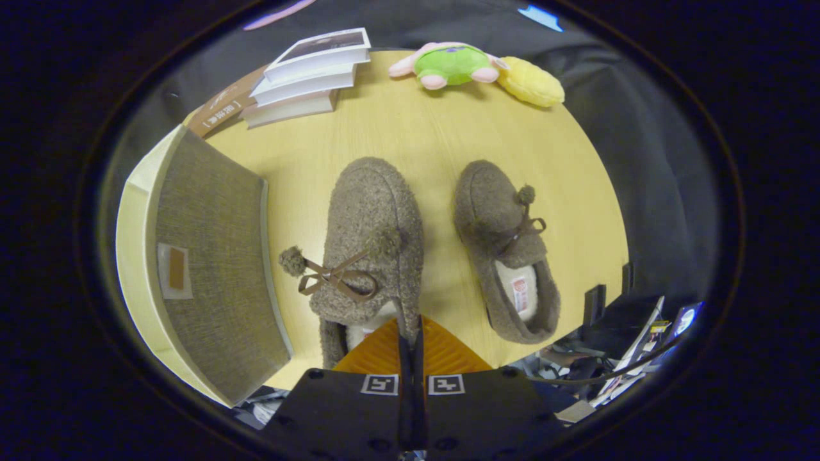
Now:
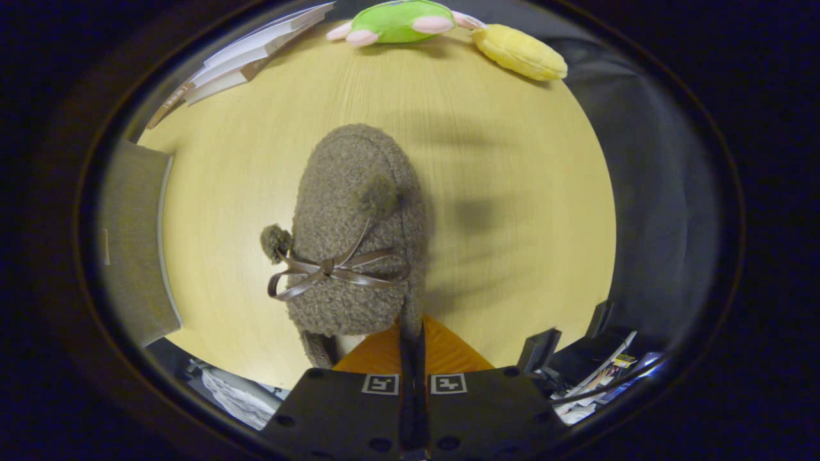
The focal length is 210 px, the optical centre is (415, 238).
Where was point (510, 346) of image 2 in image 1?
[580, 299]
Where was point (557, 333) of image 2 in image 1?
[603, 288]
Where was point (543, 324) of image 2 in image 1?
[595, 281]
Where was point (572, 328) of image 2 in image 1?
[612, 284]
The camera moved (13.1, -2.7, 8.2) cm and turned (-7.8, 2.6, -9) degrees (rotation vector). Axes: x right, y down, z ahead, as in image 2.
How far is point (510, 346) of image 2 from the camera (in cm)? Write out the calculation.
Match in image 1: (580, 299)
Lens distortion: too large to triangulate
Depth by eye ≈ 20.4 cm
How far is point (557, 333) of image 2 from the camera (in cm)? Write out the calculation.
Match in image 1: (603, 288)
Lens distortion: too large to triangulate
Depth by eye ≈ 20.2 cm
